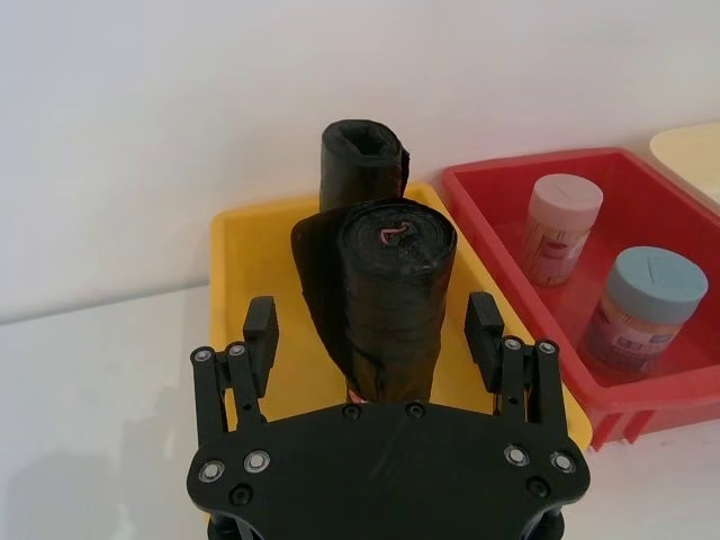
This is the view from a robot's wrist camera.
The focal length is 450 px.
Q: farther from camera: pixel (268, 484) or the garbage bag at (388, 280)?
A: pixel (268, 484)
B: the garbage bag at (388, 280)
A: B: the garbage bag at (388, 280)
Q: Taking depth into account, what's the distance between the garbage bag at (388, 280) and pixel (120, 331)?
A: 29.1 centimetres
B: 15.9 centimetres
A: A: 29.1 centimetres
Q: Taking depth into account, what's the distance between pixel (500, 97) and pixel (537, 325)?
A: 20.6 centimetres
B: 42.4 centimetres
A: A: 20.6 centimetres
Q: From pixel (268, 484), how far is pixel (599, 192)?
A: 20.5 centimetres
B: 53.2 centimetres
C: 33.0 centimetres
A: C: 33.0 centimetres
